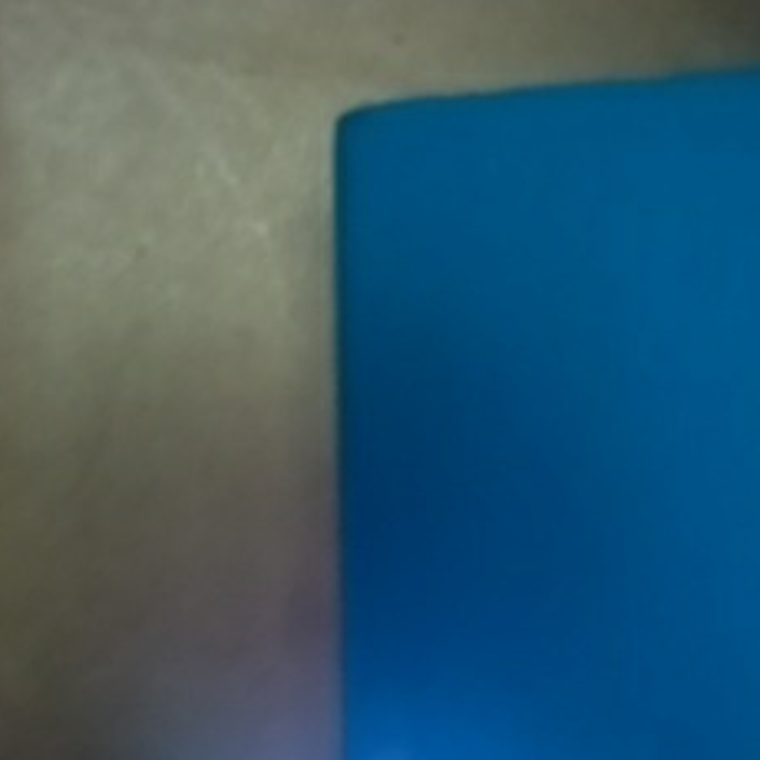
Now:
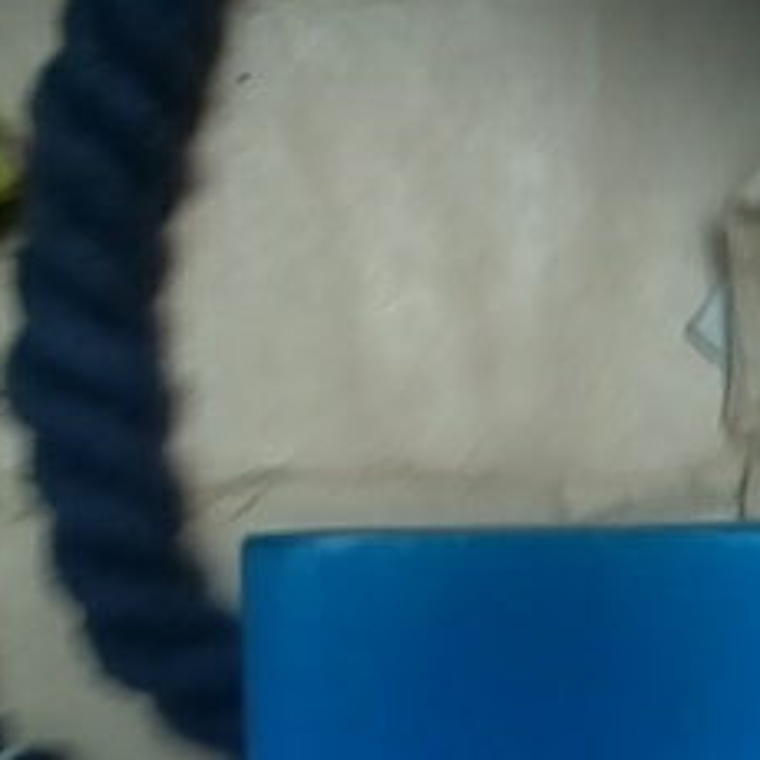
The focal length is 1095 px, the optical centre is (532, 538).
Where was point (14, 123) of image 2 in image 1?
out of view
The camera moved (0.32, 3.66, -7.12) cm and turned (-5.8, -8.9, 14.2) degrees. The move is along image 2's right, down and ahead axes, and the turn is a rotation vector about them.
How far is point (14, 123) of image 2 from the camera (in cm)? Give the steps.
Match in image 1: out of view, so can't triangulate
Estimated depth ~ 12.9 cm
